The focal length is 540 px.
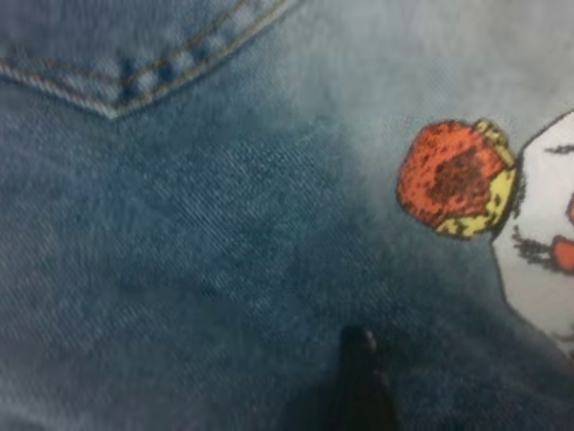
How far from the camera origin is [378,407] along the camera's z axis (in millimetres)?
91

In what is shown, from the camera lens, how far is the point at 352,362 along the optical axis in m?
0.11
